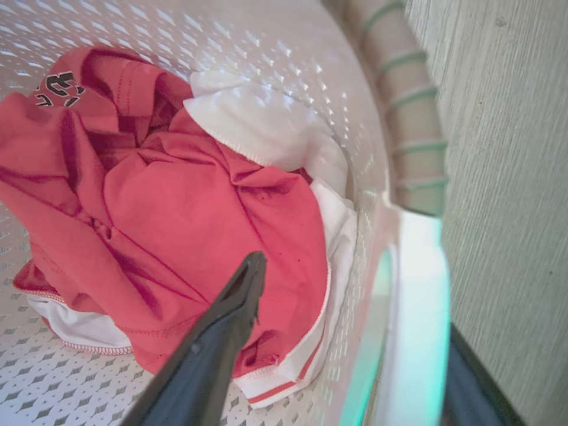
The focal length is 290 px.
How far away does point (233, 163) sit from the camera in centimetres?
18.4

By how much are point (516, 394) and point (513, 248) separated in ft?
0.360

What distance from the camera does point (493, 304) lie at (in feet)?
0.631

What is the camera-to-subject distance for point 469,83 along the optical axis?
185 mm

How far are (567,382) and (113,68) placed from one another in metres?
0.372

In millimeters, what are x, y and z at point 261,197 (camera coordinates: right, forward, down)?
(-13, 184, -9)

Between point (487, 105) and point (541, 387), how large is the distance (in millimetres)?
206

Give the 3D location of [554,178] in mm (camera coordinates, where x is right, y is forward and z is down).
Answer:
(180, 174, -23)

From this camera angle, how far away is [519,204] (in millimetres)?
182

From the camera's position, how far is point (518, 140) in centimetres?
17.9

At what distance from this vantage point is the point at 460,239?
0.646 ft

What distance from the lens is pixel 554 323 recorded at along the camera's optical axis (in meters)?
0.181

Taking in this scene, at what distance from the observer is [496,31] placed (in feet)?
0.581

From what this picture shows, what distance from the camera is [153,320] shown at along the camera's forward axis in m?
0.179

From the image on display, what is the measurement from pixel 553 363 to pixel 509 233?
0.100m

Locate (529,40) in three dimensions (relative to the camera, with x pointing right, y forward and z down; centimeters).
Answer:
(16.1, 17.1, -11.4)

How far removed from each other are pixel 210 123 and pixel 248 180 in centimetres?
3.8

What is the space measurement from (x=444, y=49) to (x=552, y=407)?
0.898 feet
